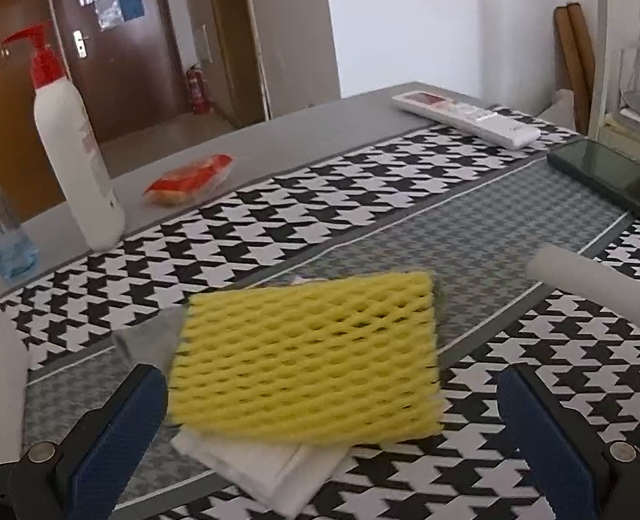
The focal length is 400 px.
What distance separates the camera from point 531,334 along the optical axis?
0.182 metres

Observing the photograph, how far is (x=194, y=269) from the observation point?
27.0 cm

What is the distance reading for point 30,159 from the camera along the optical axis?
4.834 feet

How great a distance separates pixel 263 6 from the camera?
61.75 inches

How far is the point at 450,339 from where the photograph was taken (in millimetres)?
190

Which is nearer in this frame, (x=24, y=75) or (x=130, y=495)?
(x=130, y=495)

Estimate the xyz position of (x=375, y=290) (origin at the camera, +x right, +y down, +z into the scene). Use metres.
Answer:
(0.024, 0.013, 0.169)

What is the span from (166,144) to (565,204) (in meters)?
3.073

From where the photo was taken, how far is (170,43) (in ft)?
10.091

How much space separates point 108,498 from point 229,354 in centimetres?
9.6

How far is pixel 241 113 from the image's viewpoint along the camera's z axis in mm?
2681

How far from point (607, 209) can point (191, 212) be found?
34.6 centimetres

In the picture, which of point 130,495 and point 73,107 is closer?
point 130,495

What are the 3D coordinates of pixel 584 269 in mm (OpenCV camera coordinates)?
(115, 5, 147)

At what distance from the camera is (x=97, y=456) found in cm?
6.9

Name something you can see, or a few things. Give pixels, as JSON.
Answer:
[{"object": "yellow net", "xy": [305, 356]}]

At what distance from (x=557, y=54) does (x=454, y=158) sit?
6.773ft

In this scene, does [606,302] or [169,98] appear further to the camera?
[169,98]
